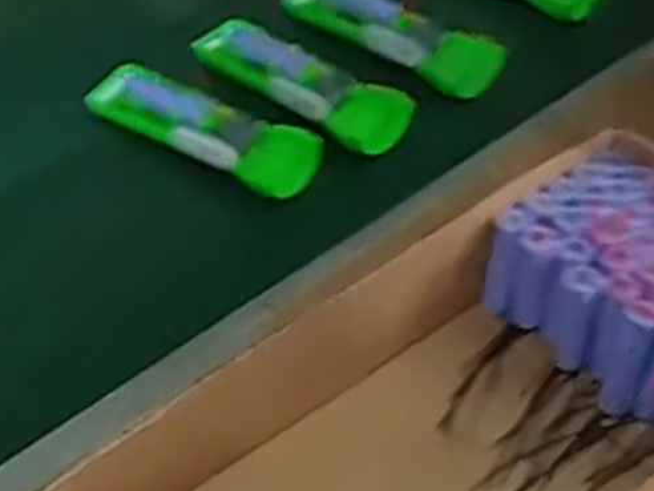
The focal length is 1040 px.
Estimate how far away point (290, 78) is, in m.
0.681
